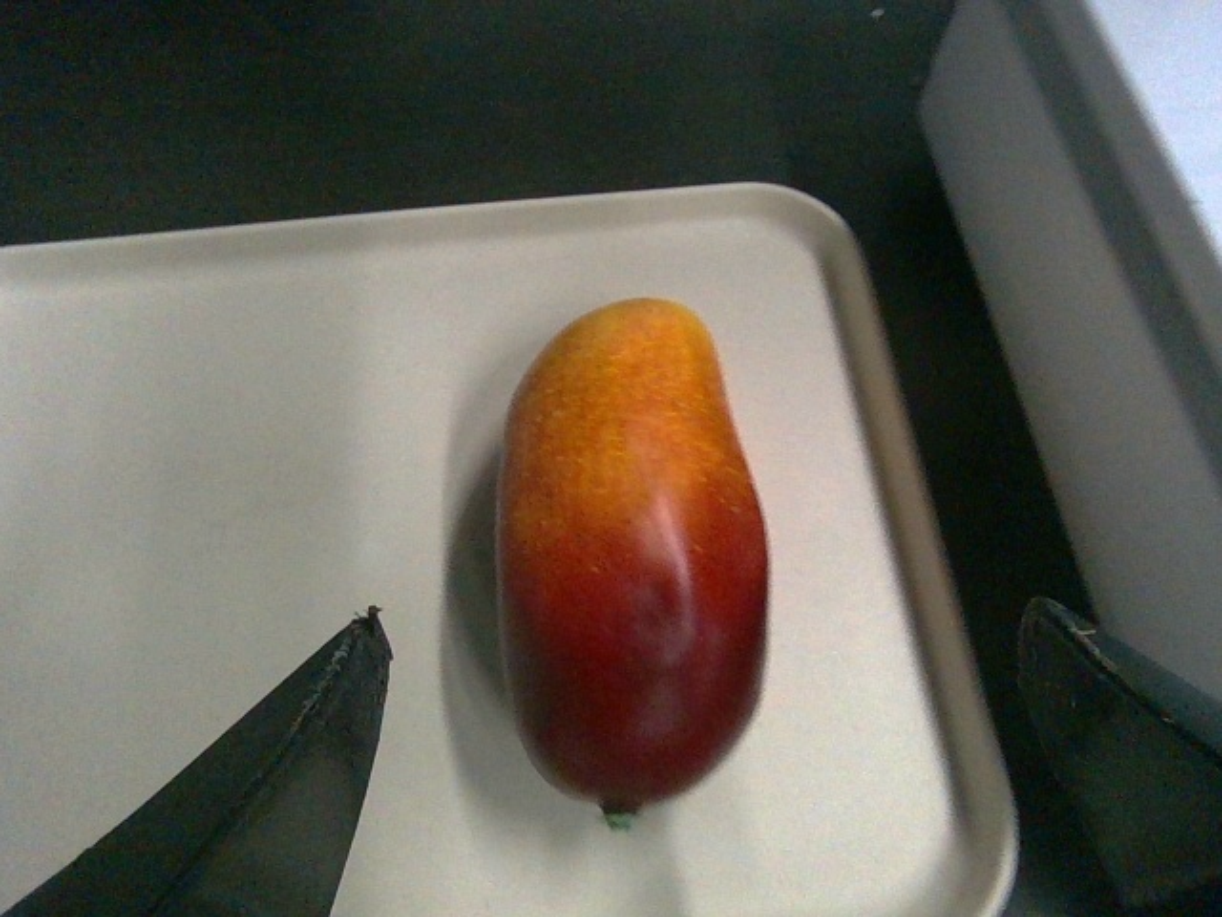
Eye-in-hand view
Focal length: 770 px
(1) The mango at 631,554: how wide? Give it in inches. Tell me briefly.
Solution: The mango at 631,554 has a width of 2.1 inches.
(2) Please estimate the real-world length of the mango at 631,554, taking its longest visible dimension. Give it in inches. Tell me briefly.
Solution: In real life, the mango at 631,554 is about 4.4 inches long.
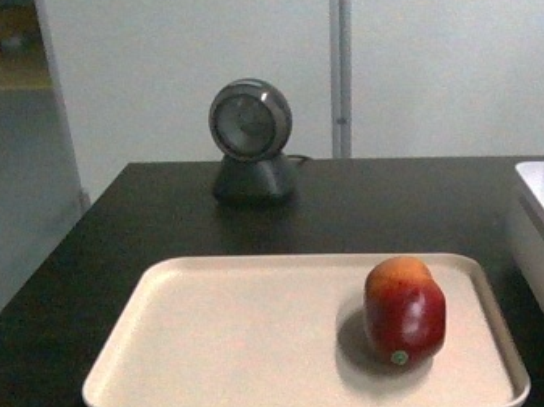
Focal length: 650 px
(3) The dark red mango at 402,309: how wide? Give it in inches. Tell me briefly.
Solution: The dark red mango at 402,309 has a width of 2.2 inches.
